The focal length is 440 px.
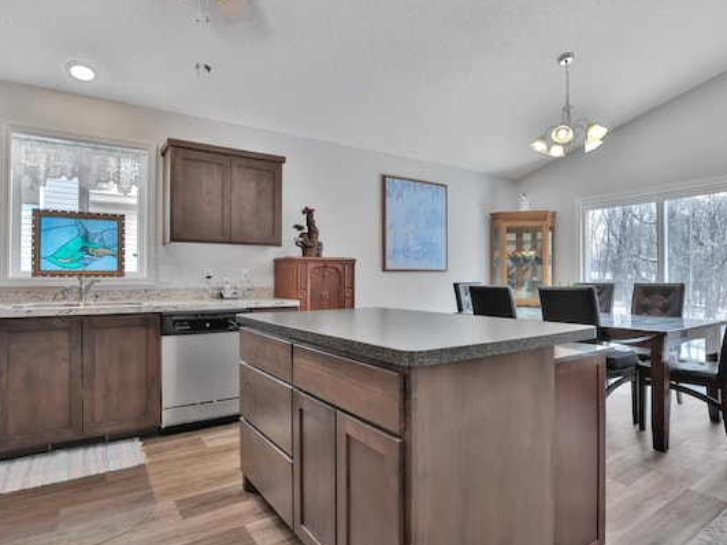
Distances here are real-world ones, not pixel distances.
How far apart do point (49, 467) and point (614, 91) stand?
5420 millimetres

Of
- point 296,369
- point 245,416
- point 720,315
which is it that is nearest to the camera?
point 296,369

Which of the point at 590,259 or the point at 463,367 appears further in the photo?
the point at 590,259

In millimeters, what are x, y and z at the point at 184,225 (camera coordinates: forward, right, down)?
(3444, -1404, -369)

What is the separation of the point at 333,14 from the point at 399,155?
2299mm

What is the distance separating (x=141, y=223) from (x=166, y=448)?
5.94 ft

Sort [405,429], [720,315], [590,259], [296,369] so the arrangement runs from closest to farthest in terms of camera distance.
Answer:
[405,429] → [296,369] → [720,315] → [590,259]

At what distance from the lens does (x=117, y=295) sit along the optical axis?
137 inches

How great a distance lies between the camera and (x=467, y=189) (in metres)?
5.78

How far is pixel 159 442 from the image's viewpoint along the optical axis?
3.00 m

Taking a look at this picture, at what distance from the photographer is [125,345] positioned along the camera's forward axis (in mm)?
2988

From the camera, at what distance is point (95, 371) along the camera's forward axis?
9.50 ft

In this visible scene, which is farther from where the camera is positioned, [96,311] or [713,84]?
[713,84]

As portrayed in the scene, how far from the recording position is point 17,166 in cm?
321

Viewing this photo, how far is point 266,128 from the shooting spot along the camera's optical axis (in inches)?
164

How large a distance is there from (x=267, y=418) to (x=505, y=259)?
14.8 ft

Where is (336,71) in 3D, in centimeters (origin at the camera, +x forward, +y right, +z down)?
(348, -22, -158)

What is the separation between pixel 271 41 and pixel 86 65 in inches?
50.8

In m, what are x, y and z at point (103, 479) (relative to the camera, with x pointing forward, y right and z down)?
(2.44, -1.45, 1.16)

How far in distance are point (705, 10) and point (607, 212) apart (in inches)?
91.9

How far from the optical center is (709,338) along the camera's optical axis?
125 inches

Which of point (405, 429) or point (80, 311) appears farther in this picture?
point (80, 311)

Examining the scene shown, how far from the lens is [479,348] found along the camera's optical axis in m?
1.20
